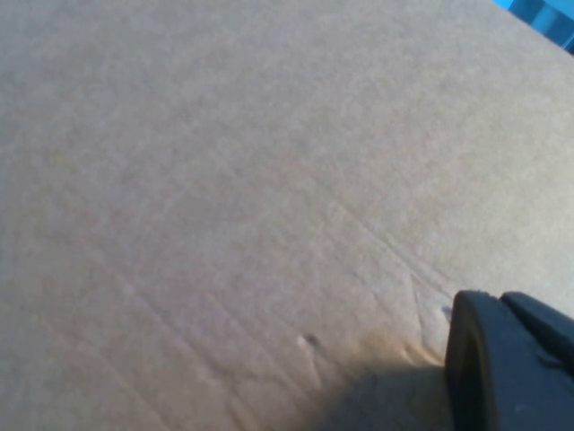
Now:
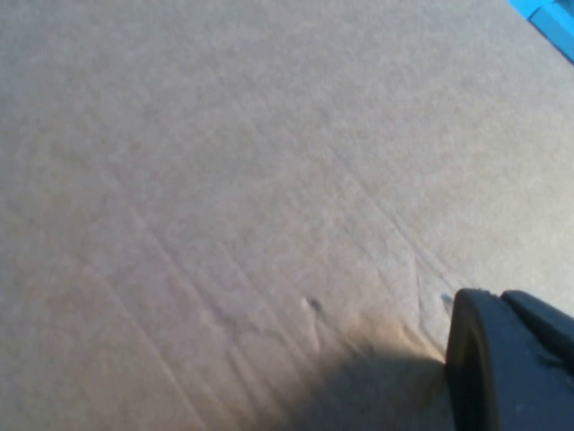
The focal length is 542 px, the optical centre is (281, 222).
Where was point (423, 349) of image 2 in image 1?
[428, 367]
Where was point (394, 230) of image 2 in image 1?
[385, 249]
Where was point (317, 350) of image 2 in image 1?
[318, 387]
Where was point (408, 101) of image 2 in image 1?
[386, 115]
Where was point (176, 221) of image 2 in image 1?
[163, 280]
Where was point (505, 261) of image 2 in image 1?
[505, 261]
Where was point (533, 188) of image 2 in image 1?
[526, 179]
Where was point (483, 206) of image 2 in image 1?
[476, 208]
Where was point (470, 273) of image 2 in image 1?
[470, 280]
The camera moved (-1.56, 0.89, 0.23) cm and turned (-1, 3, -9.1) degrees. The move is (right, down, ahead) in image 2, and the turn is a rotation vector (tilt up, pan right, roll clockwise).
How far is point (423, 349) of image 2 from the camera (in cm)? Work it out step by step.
Same point in image 1: (428, 367)
Lens distortion: small
Without the rotation = (428, 367) rotated by (1, -3, 9.1) degrees = (374, 374)
Shift in x = 374 − 423 = -49 px
Pixels from centre = 374 − 281 = 93 px
Depth = (focal length × move right − pixels from centre × move ahead) ÷ shift = (542 × (-1.56) − 93 × 0.23) ÷ (-49) = (-845.52 − 21.39) ÷ (-49) = -866.91 ÷ (-49) = 17.7 cm
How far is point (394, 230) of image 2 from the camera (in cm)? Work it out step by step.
Same point in image 1: (385, 249)
Lens distortion: small
Without the rotation = (385, 249) rotated by (1, -3, 9.1) degrees = (351, 253)
Shift in x = 351 − 394 = -43 px
Pixels from centre = 351 − 281 = 70 px
Depth = (focal length × move right − pixels from centre × move ahead) ÷ shift = (542 × (-1.56) − 70 × 0.23) ÷ (-43) = (-845.52 − 16.1) ÷ (-43) = -861.62 ÷ (-43) = 20.0 cm
